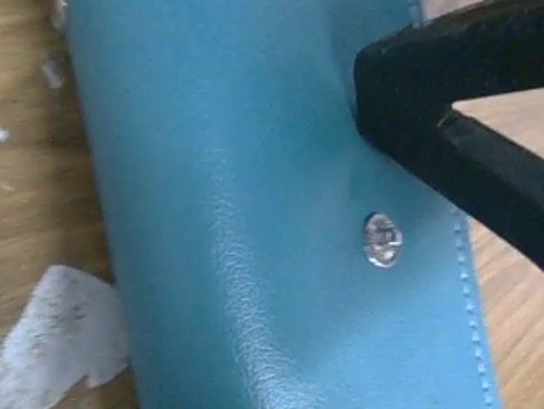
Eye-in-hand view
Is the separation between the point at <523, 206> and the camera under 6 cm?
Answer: No.
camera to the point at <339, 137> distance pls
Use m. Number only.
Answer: 0.104
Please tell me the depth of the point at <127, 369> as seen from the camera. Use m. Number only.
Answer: 0.100
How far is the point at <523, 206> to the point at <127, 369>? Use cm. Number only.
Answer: 6.1
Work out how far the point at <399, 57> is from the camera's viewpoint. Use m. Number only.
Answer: 0.098
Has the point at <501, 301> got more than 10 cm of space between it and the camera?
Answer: Yes.
